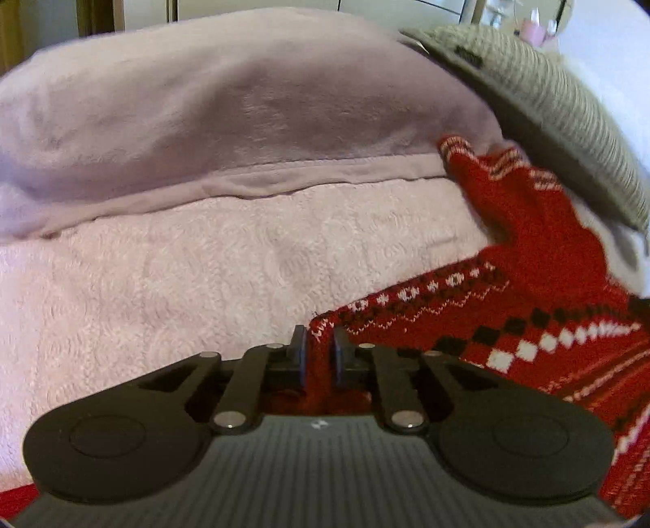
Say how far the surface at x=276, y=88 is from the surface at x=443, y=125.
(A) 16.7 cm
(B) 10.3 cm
(A) 16.7 cm
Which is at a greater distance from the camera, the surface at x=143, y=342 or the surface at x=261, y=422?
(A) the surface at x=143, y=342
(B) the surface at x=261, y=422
(A) the surface at x=143, y=342
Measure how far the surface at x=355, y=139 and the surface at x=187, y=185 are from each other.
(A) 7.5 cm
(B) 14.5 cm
(B) 14.5 cm
